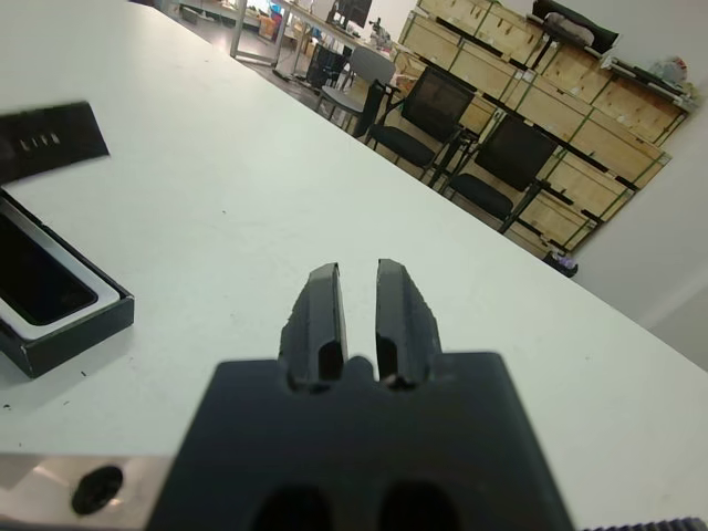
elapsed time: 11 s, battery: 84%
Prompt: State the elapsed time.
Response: The elapsed time is 11 s.

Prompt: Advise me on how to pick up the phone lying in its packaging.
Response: Grip it gently by its edges and lift it slowly so the screen isn't scratched or pressed.

Prompt: Say which is nearer to the lens: the spot at <364, 336> or the box seen at <80, 324>.
Response: It's the box seen at <80, 324>.

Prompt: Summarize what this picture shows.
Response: A dark two-fingered gripper is over a white table with an open phone box on the left, while black chairs and stacked wooden crates stand in the background.

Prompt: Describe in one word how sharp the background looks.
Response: Blurry

